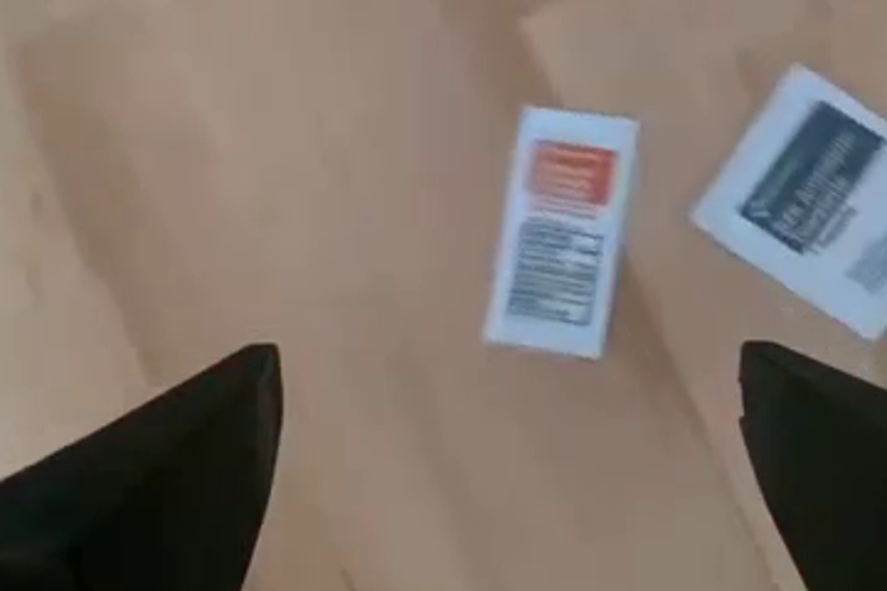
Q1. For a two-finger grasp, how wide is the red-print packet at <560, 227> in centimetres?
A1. 3

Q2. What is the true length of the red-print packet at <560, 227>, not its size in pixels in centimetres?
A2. 7

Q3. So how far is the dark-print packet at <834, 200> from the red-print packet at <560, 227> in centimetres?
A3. 7

